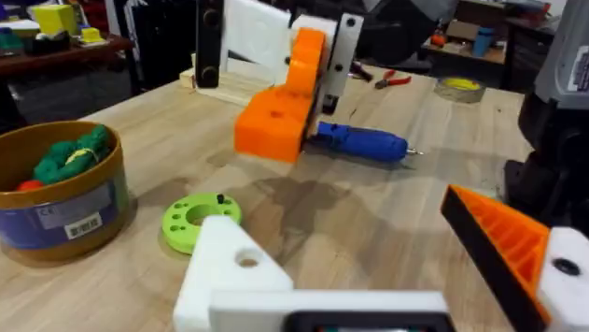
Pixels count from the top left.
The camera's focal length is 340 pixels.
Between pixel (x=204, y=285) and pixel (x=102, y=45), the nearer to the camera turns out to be pixel (x=204, y=285).
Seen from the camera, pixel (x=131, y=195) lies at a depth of 44 cm.
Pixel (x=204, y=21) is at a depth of 37 cm.
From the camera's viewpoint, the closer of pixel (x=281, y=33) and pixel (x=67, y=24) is pixel (x=281, y=33).
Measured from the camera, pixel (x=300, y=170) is 51 cm away.
